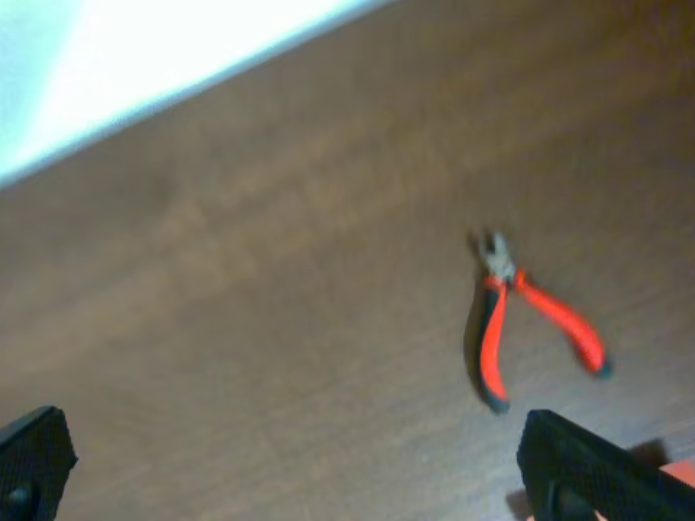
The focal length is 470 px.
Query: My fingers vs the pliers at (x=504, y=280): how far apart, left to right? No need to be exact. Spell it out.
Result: Right by fourteen centimetres
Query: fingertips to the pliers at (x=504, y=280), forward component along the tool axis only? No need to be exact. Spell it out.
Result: Twenty centimetres
